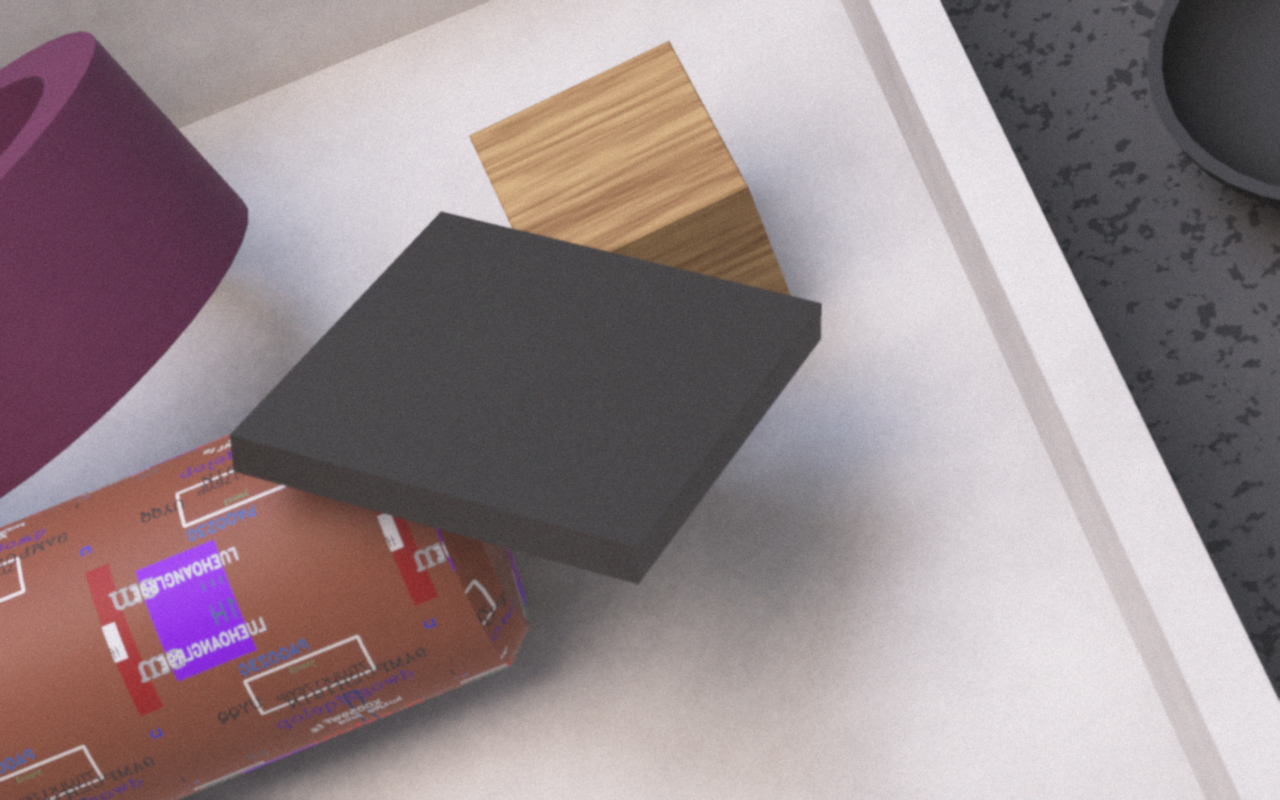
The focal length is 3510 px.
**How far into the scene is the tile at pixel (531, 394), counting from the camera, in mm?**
650

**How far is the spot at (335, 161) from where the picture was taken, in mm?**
795

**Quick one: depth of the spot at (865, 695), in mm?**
674

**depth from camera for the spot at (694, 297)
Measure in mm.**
675

